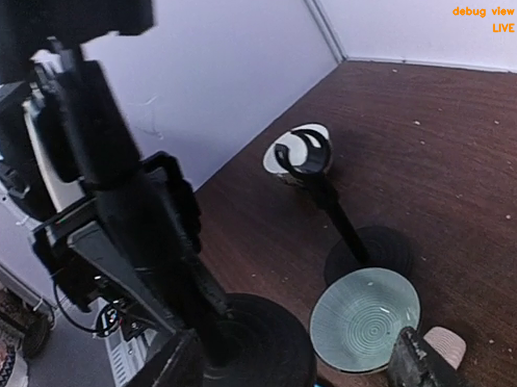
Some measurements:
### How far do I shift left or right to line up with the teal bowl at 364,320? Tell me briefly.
Close to 7.7 centimeters to the right.

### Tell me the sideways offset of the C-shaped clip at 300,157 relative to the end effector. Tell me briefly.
About 0.7 centimeters to the right, I think.

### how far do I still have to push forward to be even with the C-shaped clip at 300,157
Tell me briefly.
Close to 21.8 centimeters.

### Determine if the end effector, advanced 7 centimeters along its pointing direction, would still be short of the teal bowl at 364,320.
Yes.

